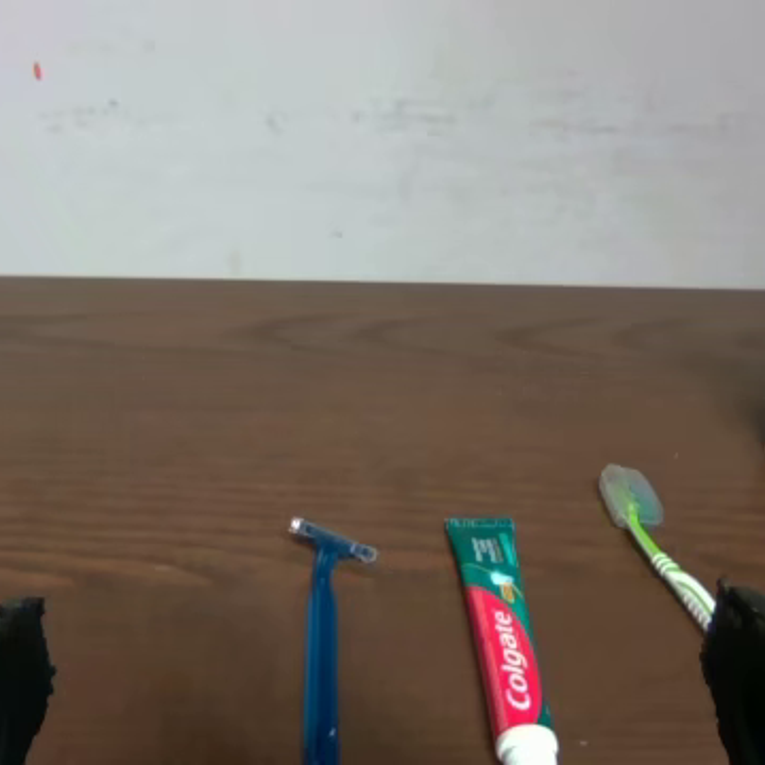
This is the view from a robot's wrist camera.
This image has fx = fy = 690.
(1) does the green toothbrush near 625,489 fall within 9 inches of gripper tips
Solution: No
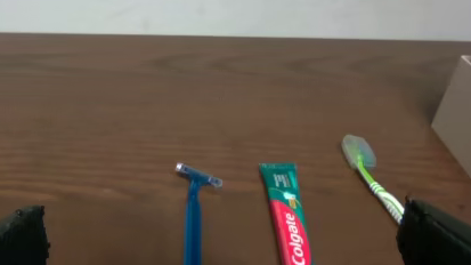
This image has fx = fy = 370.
(2) does the green toothbrush near 358,152 fall within 6 inches of gripper tips
Solution: No
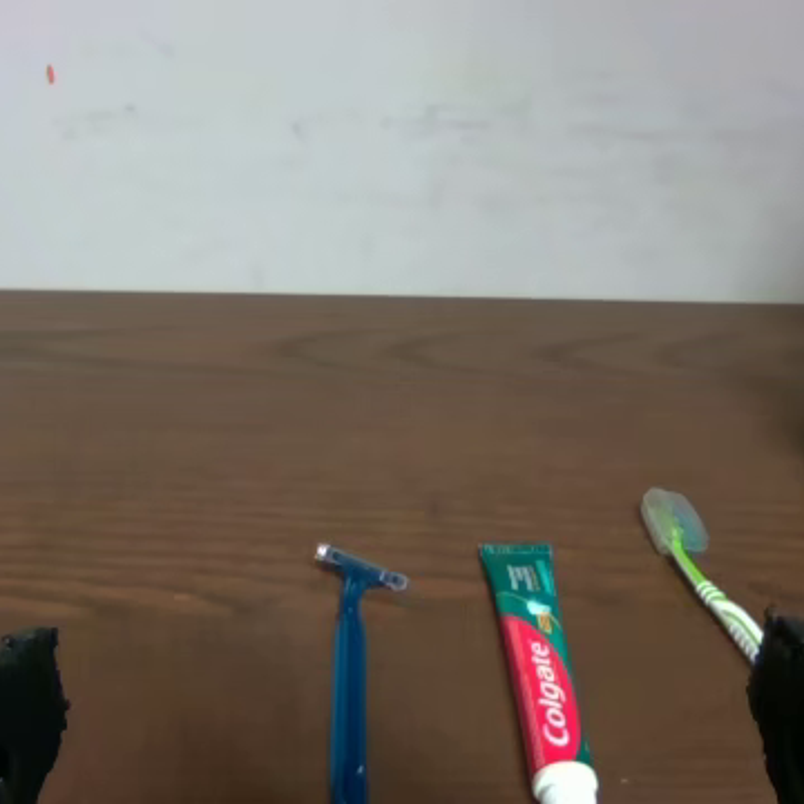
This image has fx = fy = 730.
(3) does the blue razor fall within 4.5 inches of gripper tips
Solution: No
